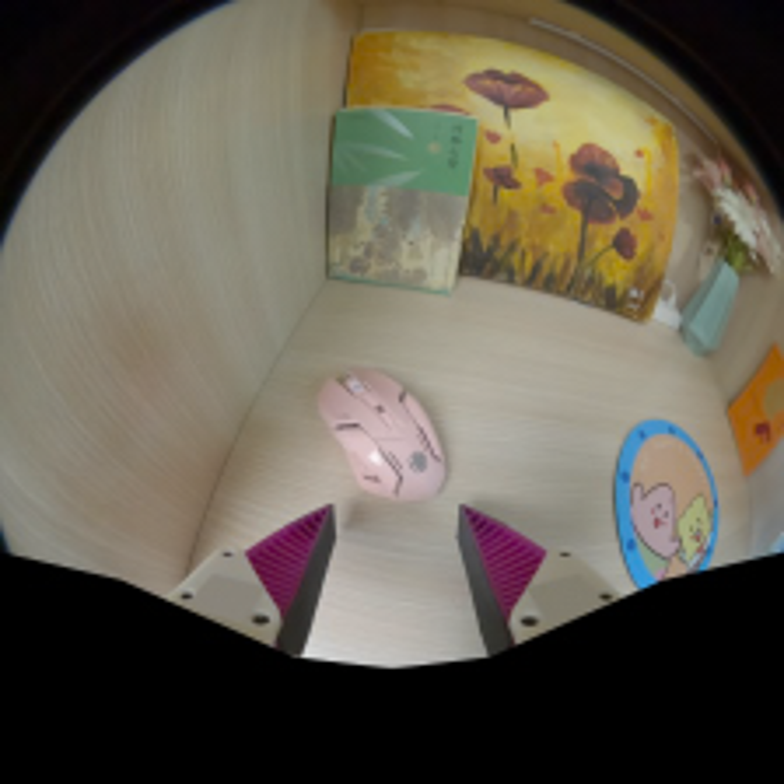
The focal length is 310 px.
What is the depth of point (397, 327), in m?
0.327
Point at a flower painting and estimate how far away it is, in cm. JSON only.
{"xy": [575, 190], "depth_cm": 27.4}
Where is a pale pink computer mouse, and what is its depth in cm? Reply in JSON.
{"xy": [393, 449], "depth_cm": 19.5}
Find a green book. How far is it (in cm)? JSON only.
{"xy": [400, 176], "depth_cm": 28.7}
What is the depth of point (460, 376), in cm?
28.5
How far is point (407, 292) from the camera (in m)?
0.371
